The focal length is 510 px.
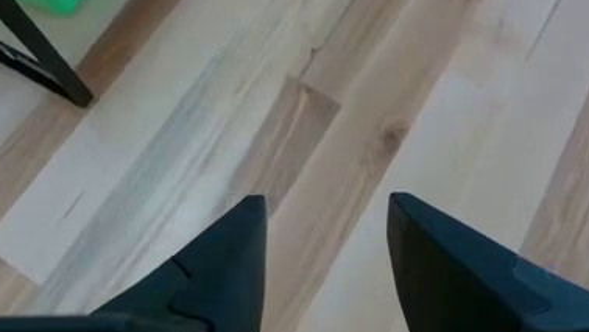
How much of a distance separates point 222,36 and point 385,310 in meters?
0.198

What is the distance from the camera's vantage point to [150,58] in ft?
1.061

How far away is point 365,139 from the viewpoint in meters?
0.314

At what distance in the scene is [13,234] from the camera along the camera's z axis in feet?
0.944

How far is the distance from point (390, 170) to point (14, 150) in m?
0.229

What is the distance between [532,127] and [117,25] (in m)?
0.278

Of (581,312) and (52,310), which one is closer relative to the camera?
(581,312)

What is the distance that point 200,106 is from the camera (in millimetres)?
315

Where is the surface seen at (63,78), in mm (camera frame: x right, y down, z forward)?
(-130, -49, 276)

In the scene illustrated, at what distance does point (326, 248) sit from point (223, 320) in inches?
9.12

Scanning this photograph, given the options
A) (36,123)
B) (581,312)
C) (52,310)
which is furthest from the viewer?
(36,123)

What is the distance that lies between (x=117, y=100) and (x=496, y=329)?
29.1cm

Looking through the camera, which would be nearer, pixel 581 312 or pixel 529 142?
pixel 581 312

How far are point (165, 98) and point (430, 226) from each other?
0.256 meters

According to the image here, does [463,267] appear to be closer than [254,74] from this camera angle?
Yes

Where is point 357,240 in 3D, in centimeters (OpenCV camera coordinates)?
(3.6, 4.3, 29.7)

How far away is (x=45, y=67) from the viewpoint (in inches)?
10.19

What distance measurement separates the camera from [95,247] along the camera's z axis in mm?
288

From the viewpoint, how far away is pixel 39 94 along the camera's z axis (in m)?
0.312

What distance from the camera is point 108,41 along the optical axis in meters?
0.325

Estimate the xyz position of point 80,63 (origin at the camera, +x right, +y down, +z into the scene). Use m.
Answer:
(-0.140, -0.067, 0.320)

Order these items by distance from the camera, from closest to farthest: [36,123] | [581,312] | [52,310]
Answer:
[581,312] < [52,310] < [36,123]

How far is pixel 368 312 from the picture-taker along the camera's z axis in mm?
286
